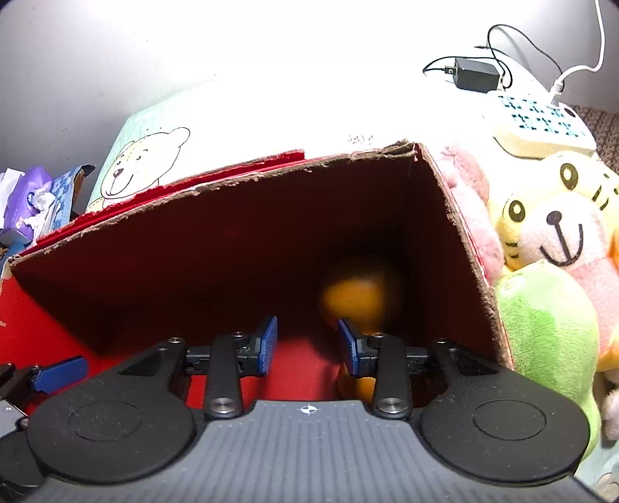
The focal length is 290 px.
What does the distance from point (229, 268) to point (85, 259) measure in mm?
103

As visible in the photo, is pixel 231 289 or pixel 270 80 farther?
pixel 270 80

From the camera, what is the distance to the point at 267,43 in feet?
1.268

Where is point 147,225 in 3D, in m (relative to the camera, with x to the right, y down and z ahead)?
(-0.085, -0.013, 0.133)

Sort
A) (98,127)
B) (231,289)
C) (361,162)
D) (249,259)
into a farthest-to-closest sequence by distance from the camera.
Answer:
(98,127) > (231,289) > (249,259) > (361,162)

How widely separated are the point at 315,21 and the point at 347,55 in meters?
0.083

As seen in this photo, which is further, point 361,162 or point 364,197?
point 364,197

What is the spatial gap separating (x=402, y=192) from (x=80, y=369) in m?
0.255

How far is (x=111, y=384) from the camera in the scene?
53mm

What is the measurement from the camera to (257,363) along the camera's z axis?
9.2cm

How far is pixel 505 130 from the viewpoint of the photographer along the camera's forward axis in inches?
10.13

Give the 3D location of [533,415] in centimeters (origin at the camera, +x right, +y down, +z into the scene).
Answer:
(5.1, 3.7, 4.3)

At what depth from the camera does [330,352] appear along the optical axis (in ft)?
0.671

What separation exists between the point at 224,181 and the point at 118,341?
0.221 metres

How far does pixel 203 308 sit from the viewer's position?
9.21 inches

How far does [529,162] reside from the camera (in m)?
0.257

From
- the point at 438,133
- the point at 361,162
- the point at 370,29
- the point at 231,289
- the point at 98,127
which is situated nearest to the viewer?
the point at 361,162

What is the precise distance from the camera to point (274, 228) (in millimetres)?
156

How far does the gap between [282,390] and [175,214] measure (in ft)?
0.477

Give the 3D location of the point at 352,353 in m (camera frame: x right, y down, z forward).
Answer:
(0.014, 0.036, 0.097)

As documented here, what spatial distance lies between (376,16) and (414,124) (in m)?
0.247

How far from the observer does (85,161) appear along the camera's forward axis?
1.627ft
